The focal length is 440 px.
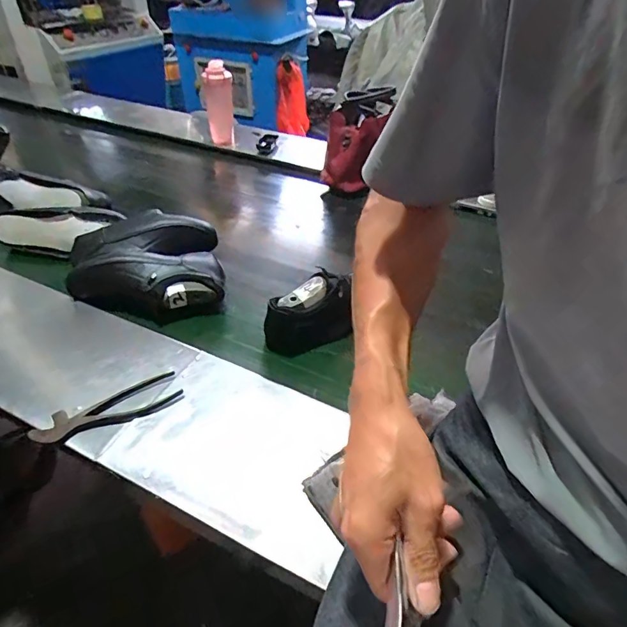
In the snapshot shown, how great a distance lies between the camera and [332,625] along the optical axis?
0.348m

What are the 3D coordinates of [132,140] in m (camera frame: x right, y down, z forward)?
(-0.626, -0.600, 1.507)

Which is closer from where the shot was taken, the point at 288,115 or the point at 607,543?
the point at 607,543

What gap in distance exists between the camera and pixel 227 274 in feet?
2.872

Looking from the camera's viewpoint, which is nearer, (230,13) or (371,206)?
(371,206)

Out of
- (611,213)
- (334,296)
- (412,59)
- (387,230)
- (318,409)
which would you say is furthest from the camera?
(412,59)

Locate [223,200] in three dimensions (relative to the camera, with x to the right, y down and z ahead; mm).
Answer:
(-270, -337, 1303)

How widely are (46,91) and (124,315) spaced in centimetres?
158.4

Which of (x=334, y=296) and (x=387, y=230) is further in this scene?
(x=334, y=296)

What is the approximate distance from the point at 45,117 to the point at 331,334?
1.491m

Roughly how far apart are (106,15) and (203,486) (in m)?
2.645

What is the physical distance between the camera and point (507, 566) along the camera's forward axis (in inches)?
13.53

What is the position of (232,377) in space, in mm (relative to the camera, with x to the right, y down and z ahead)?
(-125, 98, 673)

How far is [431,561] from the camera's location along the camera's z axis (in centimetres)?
28.7

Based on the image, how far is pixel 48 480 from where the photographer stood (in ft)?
2.982

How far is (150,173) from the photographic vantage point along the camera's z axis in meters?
1.341

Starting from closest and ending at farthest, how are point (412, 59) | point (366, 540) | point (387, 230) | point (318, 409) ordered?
point (366, 540) < point (387, 230) < point (318, 409) < point (412, 59)

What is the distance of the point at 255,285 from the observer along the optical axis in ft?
2.905

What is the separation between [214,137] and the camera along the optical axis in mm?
1477

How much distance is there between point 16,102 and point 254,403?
1784 millimetres

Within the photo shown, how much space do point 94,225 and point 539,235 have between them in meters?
0.907

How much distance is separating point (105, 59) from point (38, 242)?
1579mm

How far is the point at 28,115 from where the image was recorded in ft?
5.205
